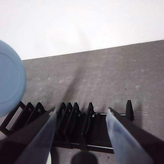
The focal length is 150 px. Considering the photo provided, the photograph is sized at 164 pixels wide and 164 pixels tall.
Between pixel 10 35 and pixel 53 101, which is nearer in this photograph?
pixel 53 101

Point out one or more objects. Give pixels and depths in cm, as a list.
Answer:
- rack [72,126]: 45.8 cm

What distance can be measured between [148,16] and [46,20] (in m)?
0.470

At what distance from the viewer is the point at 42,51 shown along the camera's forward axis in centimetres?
91.0

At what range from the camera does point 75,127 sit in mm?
470

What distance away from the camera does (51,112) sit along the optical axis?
0.379 ft

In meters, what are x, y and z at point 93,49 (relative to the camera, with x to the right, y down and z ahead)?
(0.061, -0.171, 0.815)

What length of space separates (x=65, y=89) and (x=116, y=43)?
34.2cm

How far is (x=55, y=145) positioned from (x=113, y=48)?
0.518 meters

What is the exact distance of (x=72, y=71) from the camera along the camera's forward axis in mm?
730

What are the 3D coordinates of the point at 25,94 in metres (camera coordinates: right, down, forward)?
(-0.261, 0.059, 0.714)

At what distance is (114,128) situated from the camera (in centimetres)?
10.8

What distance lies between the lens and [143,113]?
1.497 feet

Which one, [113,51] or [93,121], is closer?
[93,121]

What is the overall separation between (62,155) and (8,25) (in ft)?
2.440

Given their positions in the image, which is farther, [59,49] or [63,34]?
[59,49]

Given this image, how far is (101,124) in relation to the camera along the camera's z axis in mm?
468

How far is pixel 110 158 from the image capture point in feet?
1.294
